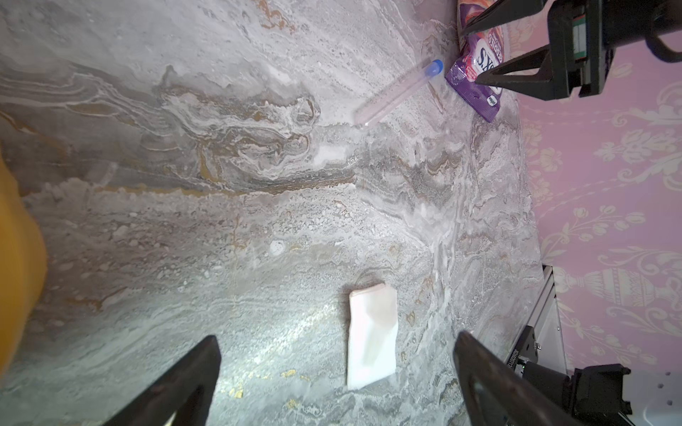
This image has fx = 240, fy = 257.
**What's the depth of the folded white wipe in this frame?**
8.2 in.

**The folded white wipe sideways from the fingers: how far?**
Right 1.2 in.

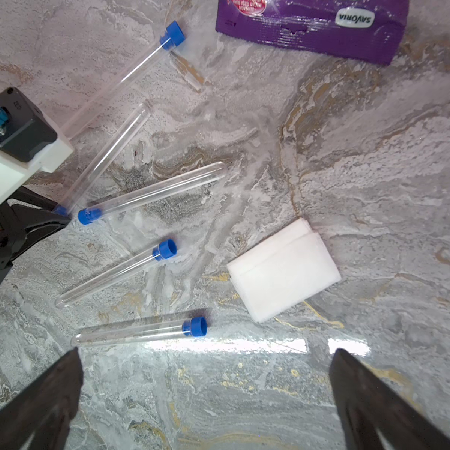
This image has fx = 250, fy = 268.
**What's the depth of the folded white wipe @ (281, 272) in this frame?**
8.0 in.

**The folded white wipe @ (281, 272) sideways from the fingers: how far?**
Right 2.5 in.

